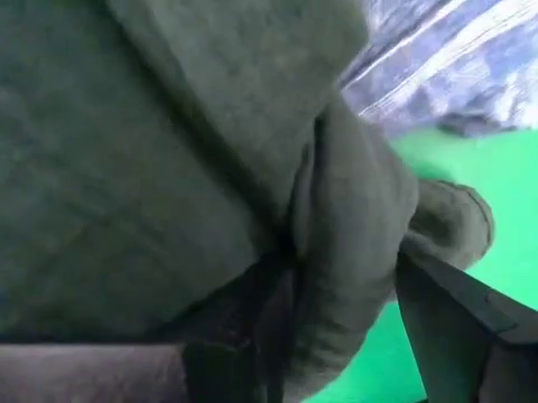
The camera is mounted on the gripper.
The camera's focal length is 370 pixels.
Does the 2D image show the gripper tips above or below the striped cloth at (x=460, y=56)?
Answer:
Below.
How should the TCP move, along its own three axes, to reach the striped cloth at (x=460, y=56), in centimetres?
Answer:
Right by 3.4 centimetres, up by 5.8 centimetres, forward by 2.4 centimetres.
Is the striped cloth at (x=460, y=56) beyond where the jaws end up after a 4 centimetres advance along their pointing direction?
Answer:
No.
